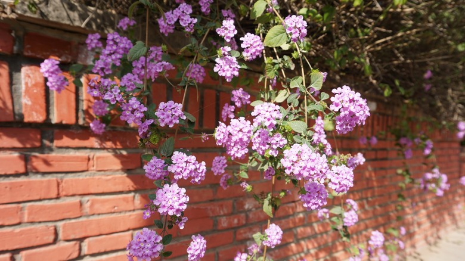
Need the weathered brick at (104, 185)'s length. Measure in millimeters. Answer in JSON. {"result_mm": 215}
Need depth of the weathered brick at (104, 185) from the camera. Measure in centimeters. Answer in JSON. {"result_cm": 93}
